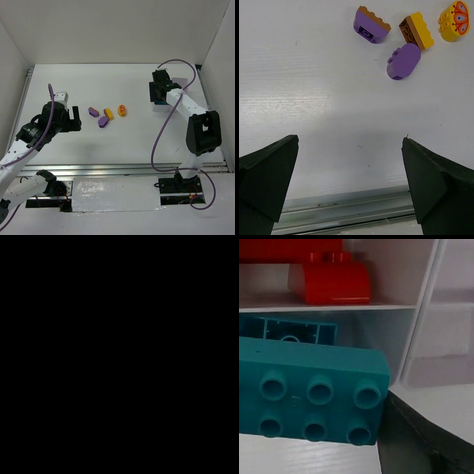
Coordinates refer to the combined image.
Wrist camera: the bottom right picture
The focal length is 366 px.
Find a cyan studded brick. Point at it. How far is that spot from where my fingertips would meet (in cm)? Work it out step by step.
Where the fingertips would meet: at (294, 397), depth ≈ 14.9 cm
Cyan studded brick: at (296, 390), depth ≈ 12.7 cm
Ahead = object depth − fingertip depth = 12.7 − 14.9 = -2.2 cm
Right of the fingertips ≈ 0.2 cm
Down from the fingertips ≈ -0.5 cm
Distance = √(ahead² + right² + down²) = √((-2.2)² + 0.2² + (-0.5)²) = 2.3 cm
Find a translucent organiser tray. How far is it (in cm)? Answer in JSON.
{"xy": [439, 251], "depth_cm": 15.4}
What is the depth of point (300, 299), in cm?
18.9
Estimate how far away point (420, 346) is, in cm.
27.0
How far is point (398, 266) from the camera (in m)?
0.18
